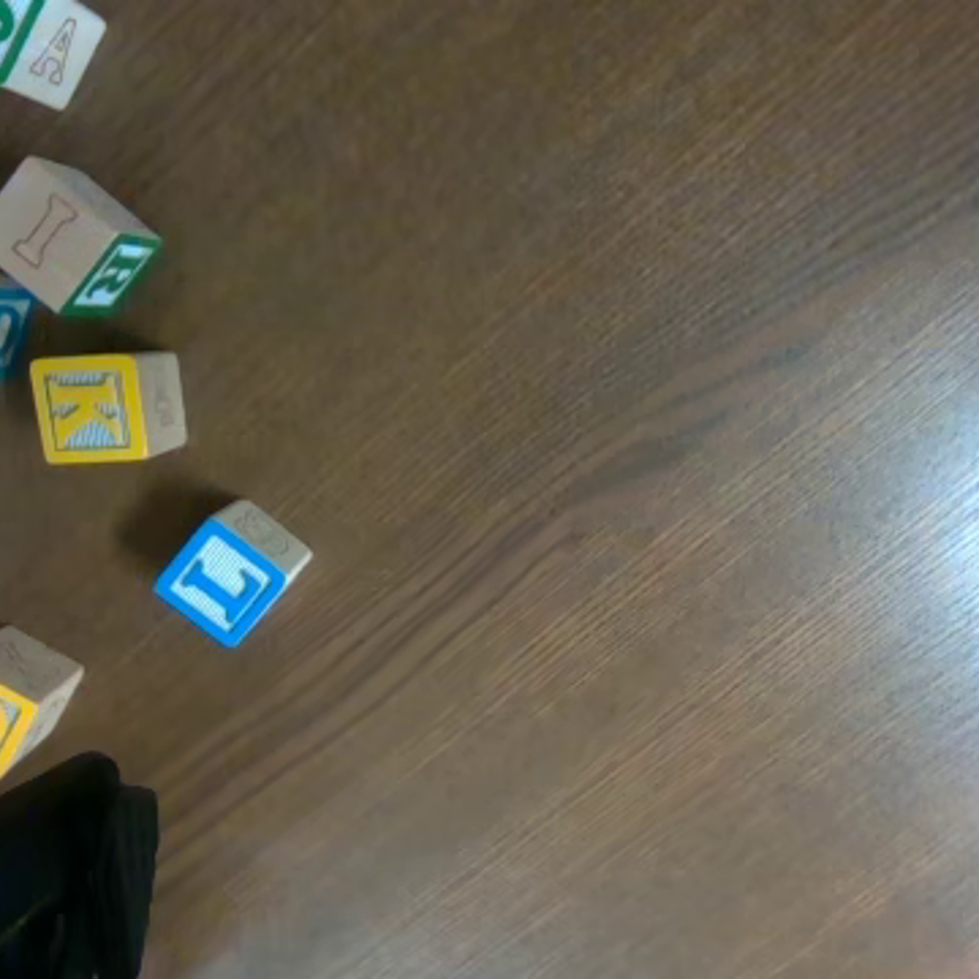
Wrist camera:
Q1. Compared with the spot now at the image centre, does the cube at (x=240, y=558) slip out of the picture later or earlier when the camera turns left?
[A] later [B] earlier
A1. [A]

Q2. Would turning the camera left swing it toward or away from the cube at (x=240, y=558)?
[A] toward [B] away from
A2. [A]

